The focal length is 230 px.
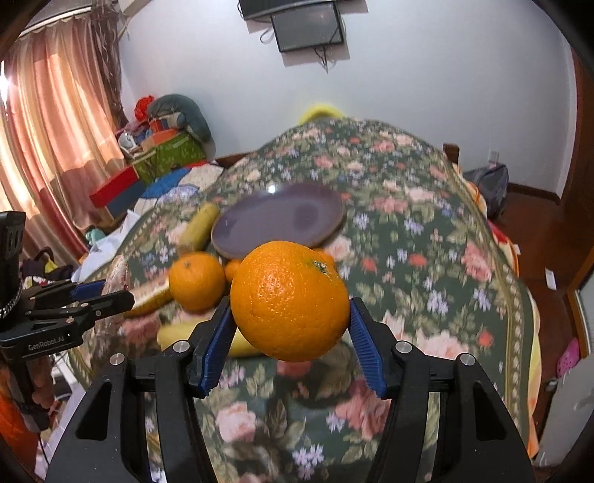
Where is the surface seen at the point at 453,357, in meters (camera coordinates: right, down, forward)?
(0.150, 0.102, 0.153)

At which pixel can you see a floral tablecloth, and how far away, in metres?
(426, 260), 0.240 metres

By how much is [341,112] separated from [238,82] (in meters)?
0.743

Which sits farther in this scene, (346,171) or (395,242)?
(346,171)

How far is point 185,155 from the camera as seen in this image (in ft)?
4.980

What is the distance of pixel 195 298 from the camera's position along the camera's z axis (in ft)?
0.727

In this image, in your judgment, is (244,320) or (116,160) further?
(116,160)

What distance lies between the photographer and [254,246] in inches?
11.96

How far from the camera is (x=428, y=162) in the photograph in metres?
0.445

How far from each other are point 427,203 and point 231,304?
33.6 cm

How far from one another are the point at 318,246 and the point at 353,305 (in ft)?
0.563

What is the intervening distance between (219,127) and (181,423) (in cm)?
187.8

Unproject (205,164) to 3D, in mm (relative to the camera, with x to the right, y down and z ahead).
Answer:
(-430, -415, 1062)

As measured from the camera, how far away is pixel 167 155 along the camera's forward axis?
1.375 m

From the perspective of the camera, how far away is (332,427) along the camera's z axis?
0.128 metres

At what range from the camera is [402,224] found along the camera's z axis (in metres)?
0.287

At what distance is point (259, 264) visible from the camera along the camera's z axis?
102mm

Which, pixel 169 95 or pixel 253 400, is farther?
pixel 169 95
